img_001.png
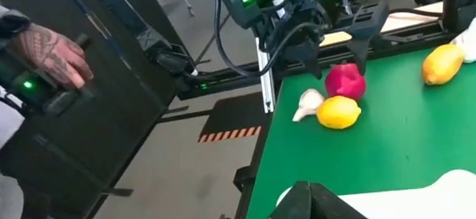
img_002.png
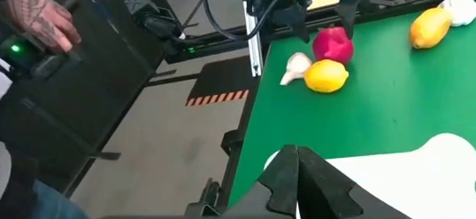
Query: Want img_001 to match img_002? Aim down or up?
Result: down
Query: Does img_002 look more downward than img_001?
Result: yes
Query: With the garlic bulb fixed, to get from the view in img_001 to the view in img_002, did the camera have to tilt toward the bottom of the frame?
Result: yes
